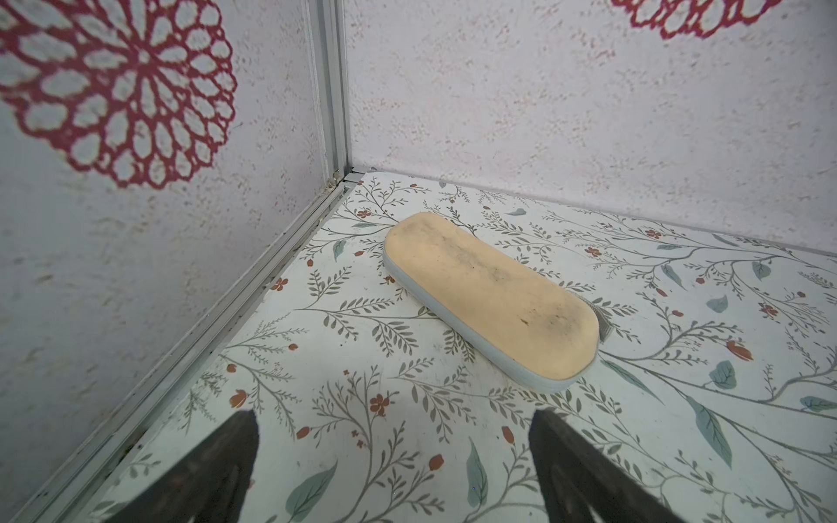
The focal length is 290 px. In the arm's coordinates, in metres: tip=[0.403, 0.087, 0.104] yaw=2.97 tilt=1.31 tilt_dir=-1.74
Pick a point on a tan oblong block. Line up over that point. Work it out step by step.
Tan oblong block: at (524, 322)
Spot straight below the gripper: (390, 506)
Gap right in the image ≈ 0.092 m
Gap up in the image ≈ 0.085 m
Image right, in the arm's axes = (cos(yaw), sin(yaw)) = (cos(2.97), sin(2.97)) = (-0.985, 0.171)
Image up, in the arm's axes = (-sin(yaw), cos(yaw)) = (-0.171, -0.985)
Move = gap right × image right + gap up × image up = 0.092 × (-0.985, 0.171) + 0.085 × (-0.171, -0.985) = (-0.105, -0.068) m
Target = tip + move = (0.403, 0.087) + (-0.105, -0.068) = (0.298, 0.019) m
Length of the move = √((-0.105)² + (-0.068)²) = 0.125 m
Already lined up (within 0.02 m)? 0.125 ≥ 0.02, so no
